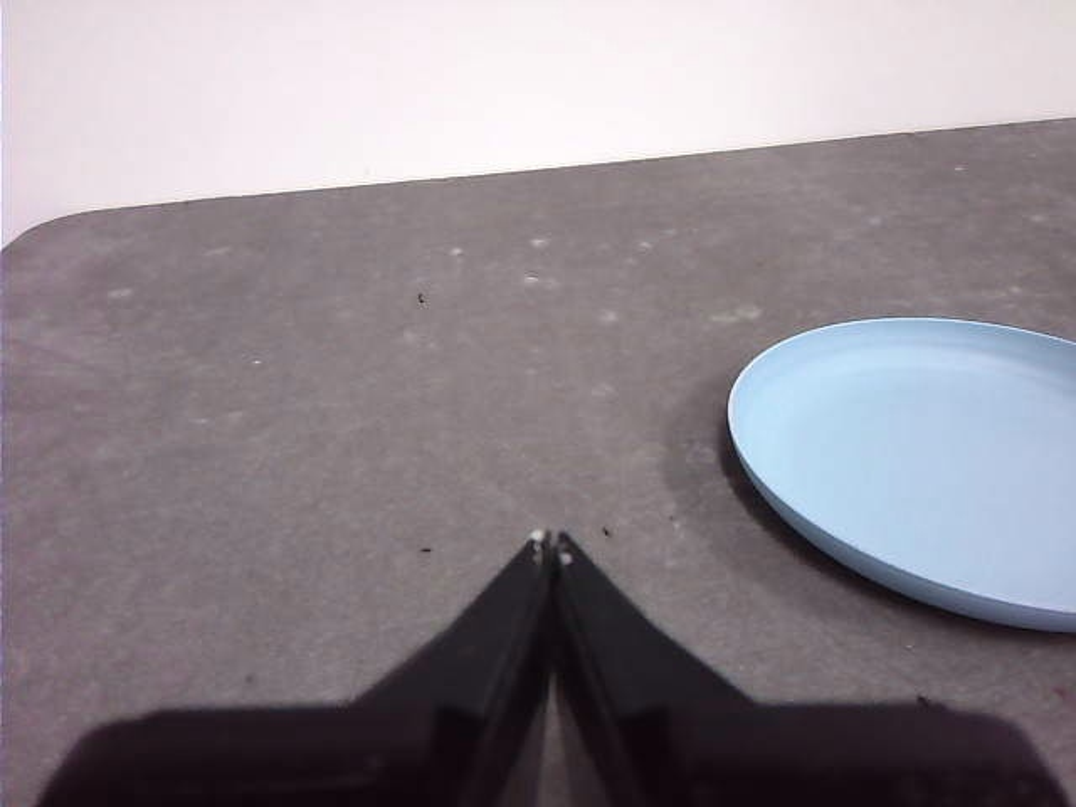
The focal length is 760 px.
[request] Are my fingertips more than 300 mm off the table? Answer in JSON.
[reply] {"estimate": false}
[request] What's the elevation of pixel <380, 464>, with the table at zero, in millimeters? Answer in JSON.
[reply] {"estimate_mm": 0}
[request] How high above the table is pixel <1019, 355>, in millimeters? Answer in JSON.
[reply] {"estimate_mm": 17}
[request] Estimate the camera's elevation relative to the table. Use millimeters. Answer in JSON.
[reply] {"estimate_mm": 213}
